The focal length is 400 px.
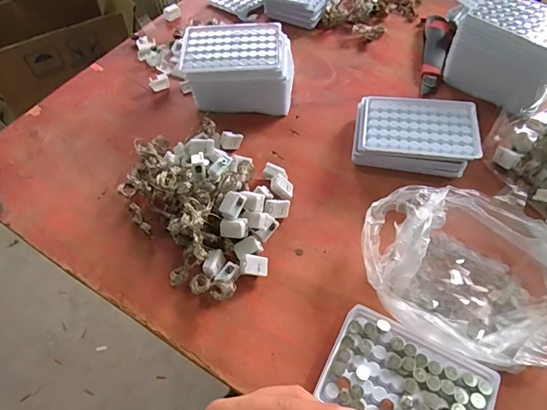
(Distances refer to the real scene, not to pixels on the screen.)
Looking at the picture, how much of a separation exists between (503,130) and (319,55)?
28.8 centimetres

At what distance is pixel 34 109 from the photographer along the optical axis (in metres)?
0.566

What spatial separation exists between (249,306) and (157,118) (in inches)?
11.96

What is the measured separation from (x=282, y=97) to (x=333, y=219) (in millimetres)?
183

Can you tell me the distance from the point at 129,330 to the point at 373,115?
723 mm

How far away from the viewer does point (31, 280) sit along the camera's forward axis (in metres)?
0.982

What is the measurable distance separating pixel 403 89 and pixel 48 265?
911mm

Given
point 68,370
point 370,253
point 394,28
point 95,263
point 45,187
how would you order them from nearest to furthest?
point 370,253, point 95,263, point 45,187, point 394,28, point 68,370

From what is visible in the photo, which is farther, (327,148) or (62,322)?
(62,322)

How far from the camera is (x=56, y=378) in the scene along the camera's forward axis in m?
0.860

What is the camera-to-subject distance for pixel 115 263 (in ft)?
1.400

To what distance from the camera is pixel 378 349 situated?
35.3 cm

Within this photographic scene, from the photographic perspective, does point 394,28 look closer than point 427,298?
No

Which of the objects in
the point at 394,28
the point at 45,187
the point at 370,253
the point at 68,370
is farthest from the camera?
the point at 68,370

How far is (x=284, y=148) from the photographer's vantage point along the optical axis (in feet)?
1.705

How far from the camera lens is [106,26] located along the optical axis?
3.689 feet

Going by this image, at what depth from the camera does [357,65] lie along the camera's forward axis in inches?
24.15

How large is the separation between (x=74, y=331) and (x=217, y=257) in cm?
68.4

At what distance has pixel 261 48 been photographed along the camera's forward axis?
521 mm

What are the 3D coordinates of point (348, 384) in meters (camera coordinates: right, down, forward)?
(0.062, 0.148, 0.333)

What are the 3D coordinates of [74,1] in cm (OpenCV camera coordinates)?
(-62.9, -64.4, 127.7)

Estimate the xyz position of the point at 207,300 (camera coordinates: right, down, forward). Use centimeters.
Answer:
(-6.6, 9.5, 40.1)
